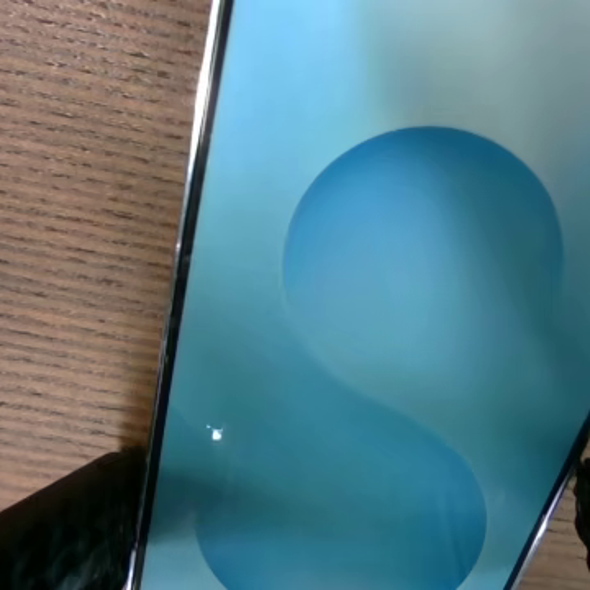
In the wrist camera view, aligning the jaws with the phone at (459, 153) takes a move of 1 cm right and 6 cm up.
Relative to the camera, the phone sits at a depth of 8 cm.
